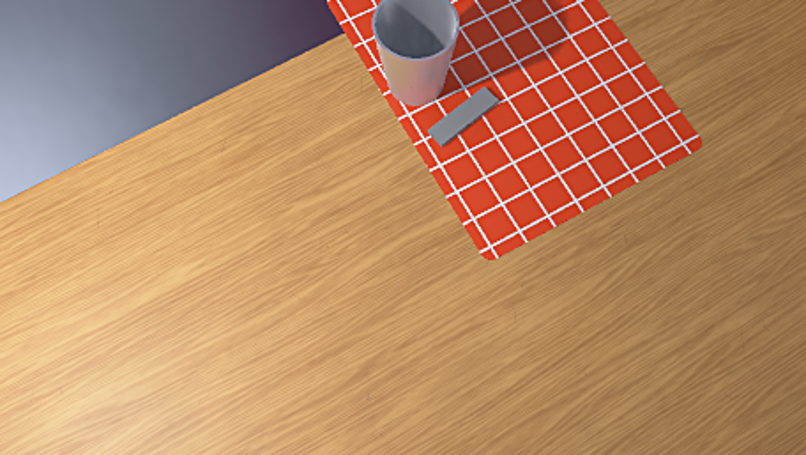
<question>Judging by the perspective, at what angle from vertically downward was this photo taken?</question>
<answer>22 deg</answer>
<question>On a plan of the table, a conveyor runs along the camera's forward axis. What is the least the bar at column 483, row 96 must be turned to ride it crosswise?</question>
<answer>41 deg</answer>
